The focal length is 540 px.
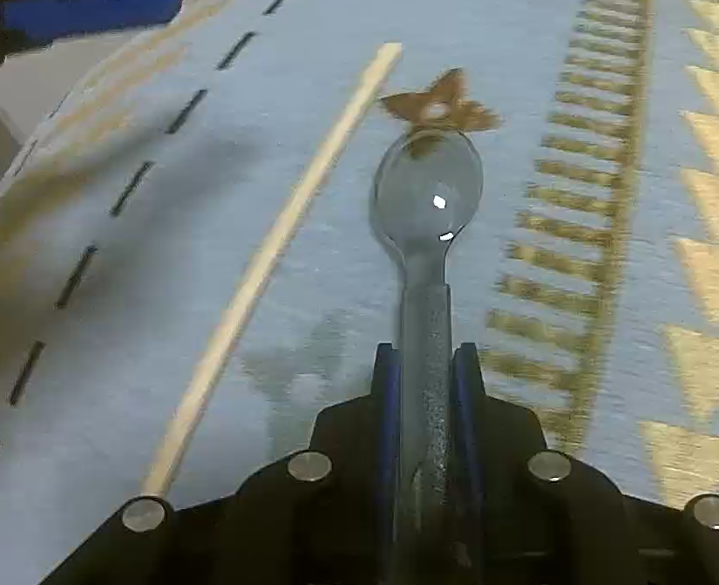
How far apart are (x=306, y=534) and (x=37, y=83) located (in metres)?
0.70

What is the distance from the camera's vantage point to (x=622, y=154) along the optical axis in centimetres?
15.0

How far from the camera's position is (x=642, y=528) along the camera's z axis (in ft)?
0.22

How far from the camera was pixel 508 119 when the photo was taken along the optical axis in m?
0.17

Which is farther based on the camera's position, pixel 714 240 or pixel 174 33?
pixel 174 33

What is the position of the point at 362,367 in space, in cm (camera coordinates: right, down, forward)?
(0.1, 2.0, 13.9)

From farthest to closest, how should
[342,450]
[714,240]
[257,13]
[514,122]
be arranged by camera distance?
[257,13], [514,122], [714,240], [342,450]

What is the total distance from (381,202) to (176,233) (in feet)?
0.24

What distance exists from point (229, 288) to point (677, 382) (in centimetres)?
12.8

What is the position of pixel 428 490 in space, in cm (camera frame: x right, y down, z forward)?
(1.4, 4.4, 11.3)

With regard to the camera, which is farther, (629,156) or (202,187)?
(202,187)

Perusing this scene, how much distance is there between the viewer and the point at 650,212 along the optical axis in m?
0.14

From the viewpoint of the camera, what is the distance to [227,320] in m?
0.15

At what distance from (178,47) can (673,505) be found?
0.27 metres

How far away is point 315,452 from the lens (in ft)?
0.29

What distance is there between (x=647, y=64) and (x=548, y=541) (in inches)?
6.80

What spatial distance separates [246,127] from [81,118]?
0.11 meters

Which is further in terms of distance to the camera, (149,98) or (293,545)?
(149,98)

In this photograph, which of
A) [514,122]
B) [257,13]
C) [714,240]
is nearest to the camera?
[714,240]

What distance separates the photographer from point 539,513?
7.4 centimetres

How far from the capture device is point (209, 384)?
0.15m

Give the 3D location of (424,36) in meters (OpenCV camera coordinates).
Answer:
(0.025, -0.102, 0.197)

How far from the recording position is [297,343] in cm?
14.7
